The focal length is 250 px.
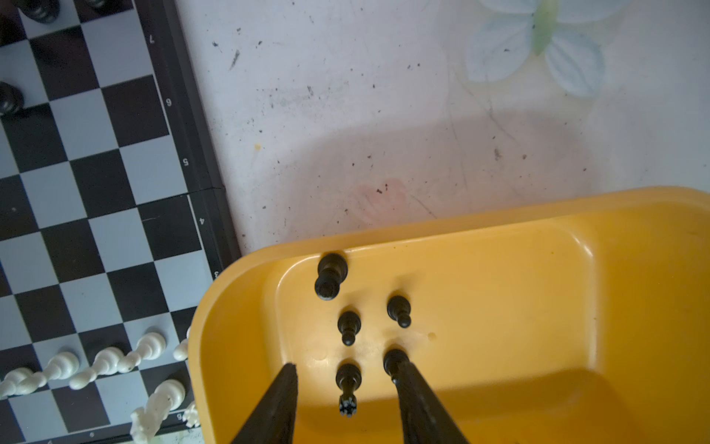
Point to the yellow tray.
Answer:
(499,238)

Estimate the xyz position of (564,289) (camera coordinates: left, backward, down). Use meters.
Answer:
(-0.143, -0.165, 0.034)

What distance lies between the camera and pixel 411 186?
6.39 inches

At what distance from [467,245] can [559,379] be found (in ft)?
0.369

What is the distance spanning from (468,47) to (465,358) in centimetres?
18.8

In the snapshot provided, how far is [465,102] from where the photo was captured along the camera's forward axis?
155 mm

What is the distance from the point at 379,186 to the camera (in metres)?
0.163

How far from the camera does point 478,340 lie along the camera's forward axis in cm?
17.1

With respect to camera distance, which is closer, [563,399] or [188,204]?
[188,204]

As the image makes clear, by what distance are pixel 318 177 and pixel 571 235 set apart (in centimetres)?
16.6

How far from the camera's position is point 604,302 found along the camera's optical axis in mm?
160

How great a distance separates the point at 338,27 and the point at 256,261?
0.141 metres

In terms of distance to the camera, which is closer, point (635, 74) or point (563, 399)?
point (635, 74)

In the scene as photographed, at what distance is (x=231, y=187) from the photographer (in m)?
0.164

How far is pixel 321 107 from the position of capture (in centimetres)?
15.7

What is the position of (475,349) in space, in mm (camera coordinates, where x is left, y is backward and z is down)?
(-88, -172, 74)

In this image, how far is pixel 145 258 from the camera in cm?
15.4
